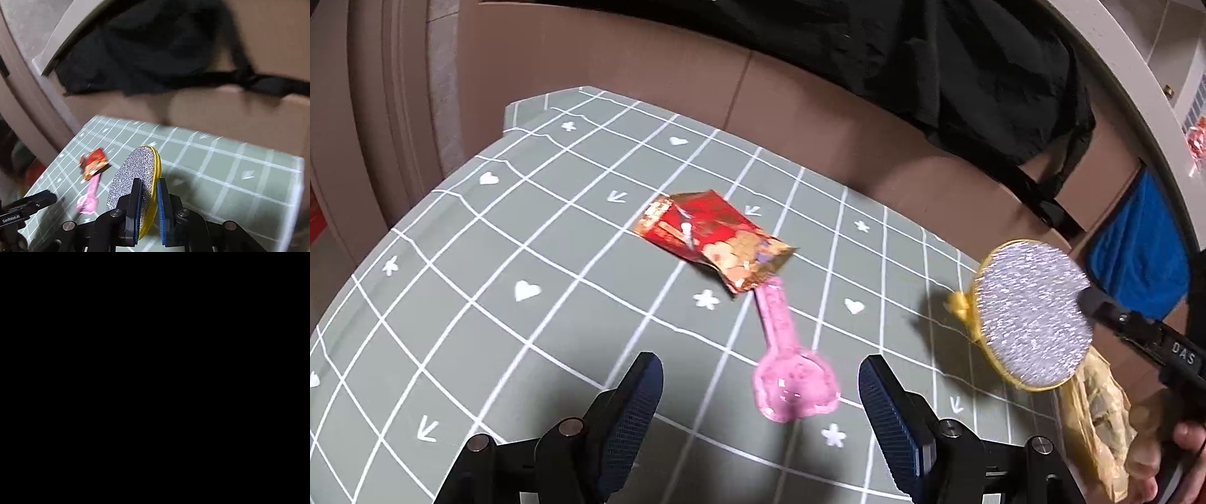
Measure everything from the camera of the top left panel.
How far does the camera sit from the point at (258, 213) (inches)?

5.3

distance from camera to the point at (25, 115) (inches)?

23.3

Judging from the image, how far is the green grid tablecloth at (225, 178) from the point at (258, 213) (inches)?

2.9

Which has more distance from the camera: the point at (244, 250) or the green grid tablecloth at (225, 178)?

green grid tablecloth at (225, 178)

If I'm looking through this camera, how far away is the point at (73, 48) (inches)?

12.9

